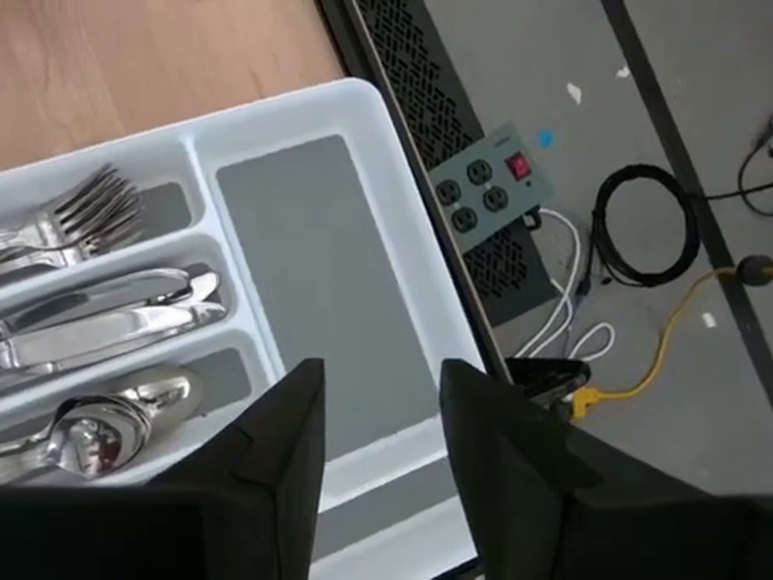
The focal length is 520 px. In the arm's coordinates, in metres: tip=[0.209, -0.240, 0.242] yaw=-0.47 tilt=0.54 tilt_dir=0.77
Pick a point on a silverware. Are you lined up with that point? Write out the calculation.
Silverware: pixel (84, 224)
Going straight down, the gripper lands at: (277, 374)
Offset right in the image ≈ -0.120 m
Offset up in the image ≈ 0.088 m
Image right, in the arm's axes = (cos(yaw), sin(yaw)) = (cos(-0.47), sin(-0.47)) = (0.892, -0.453)
Image up, in the arm's axes = (-sin(yaw), cos(yaw)) = (0.453, 0.892)
Move = offset right · image right + offset up · image up = -0.120 · (0.892, -0.453) + 0.088 · (0.453, 0.892) = (-0.067, 0.133) m
New position = tip + move = (0.209, -0.240) + (-0.067, 0.133) = (0.142, -0.107) m
Distance to move = √((-0.067)² + 0.133²) = 0.149 m
Lined up (within 0.02 m)? 0.149 ≥ 0.02, so no
